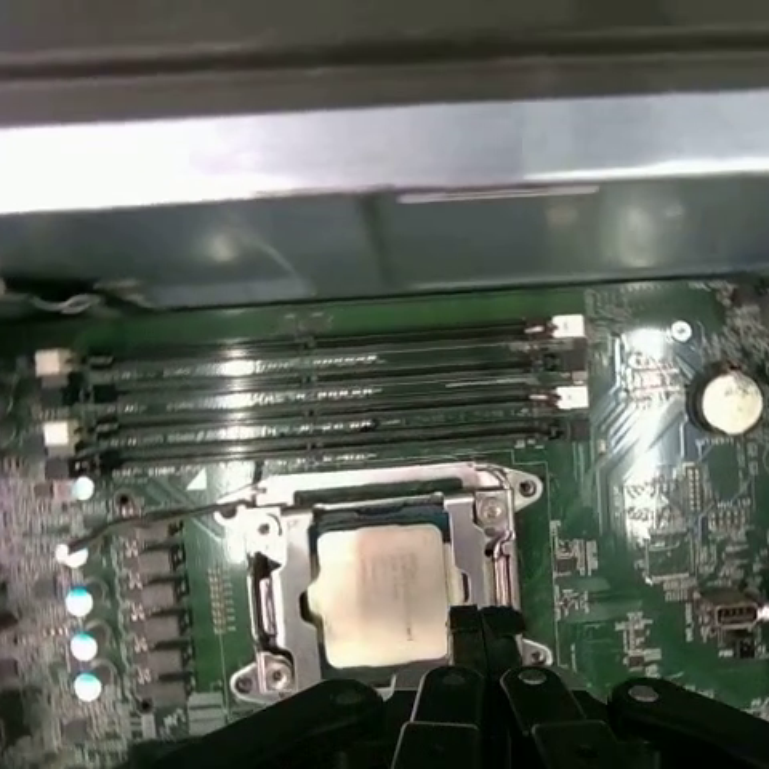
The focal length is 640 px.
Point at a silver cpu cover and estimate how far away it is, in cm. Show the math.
Location: (361, 556)
Endpoints: (251, 591), (516, 571)
Apparent size = √((516 - 251)² + (591 - 571)²) = 266 px
Actual size ≈ 8.2 cm
Distance = focal length × actual size / apparent size = 640 × 8.2 / 266 = 19.7 cm
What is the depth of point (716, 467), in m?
0.206
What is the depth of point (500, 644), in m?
0.136
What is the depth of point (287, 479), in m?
0.198
